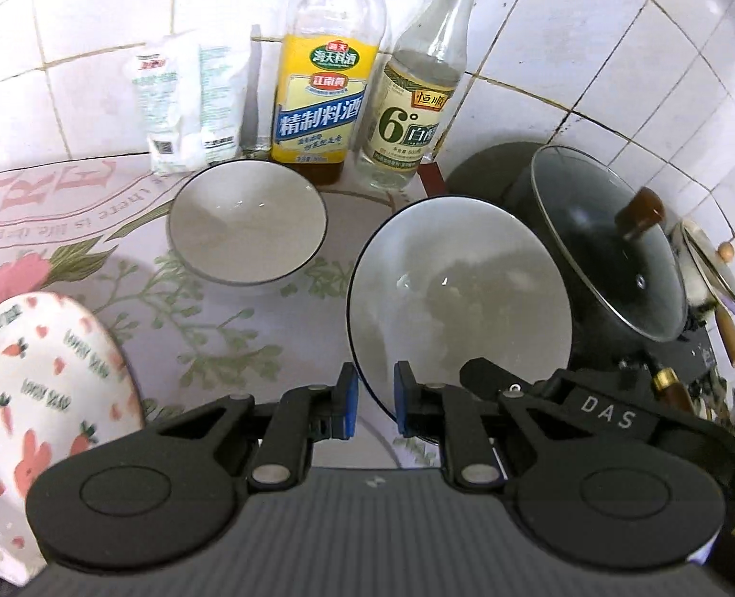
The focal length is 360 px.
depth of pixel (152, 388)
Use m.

0.227 m.

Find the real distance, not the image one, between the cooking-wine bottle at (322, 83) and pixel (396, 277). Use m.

0.179 m.

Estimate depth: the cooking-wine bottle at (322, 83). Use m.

0.248 m.

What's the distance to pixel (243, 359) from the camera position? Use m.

0.259 m.

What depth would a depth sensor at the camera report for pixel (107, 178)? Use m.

0.295 m.

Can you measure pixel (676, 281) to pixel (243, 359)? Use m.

0.456 m.

